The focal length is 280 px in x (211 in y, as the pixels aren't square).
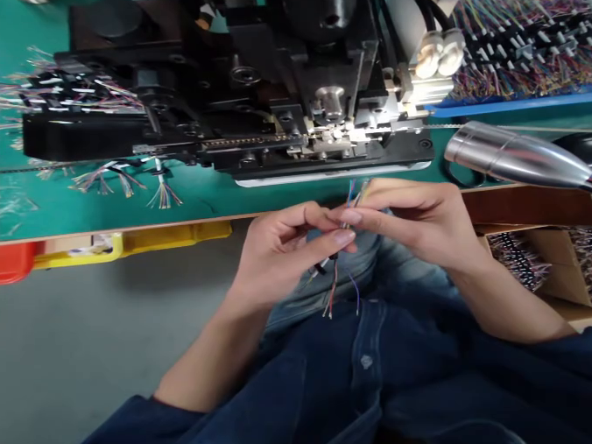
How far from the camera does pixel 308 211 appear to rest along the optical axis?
0.24m

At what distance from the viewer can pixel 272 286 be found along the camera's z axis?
23.3cm

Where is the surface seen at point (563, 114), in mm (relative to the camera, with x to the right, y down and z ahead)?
(339, -180, 282)

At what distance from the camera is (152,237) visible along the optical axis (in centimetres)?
68.4

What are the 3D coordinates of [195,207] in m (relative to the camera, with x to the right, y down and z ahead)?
(-0.117, -0.025, 0.350)

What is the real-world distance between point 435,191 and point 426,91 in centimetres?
9.7

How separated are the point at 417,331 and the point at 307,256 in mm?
224

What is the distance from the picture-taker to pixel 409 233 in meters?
0.20

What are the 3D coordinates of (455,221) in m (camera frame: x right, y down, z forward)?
(0.127, 0.000, 0.204)

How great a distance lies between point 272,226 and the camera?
0.804 ft

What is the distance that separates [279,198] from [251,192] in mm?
35

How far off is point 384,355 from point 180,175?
36.5 cm

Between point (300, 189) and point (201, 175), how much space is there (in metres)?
0.12

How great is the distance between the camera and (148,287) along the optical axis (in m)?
1.18

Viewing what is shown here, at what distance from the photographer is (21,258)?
572 millimetres

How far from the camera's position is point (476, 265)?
22.1 cm

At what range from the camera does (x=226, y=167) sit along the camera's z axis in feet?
0.88
